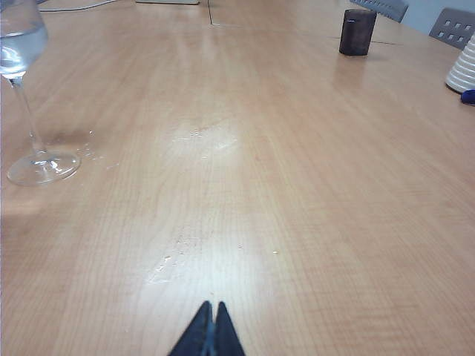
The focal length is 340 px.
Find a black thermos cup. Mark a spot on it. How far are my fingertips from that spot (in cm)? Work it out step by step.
Where the fingertips would meet: pixel (210, 308), depth ~ 9.6 cm
Black thermos cup: pixel (358, 21), depth ~ 81.2 cm
Ahead = object depth - fingertip depth = 81.2 - 9.6 = 71.6 cm
Right of the fingertips ~ 28.9 cm
Down from the fingertips ~ -40.8 cm
Distance = sqrt(ahead**2 + right**2 + down**2) = sqrt(71.6**2 + 28.9**2 + (-40.8)**2) = 87.3 cm
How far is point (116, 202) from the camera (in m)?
0.346
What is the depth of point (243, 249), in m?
0.299
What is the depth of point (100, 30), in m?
1.029
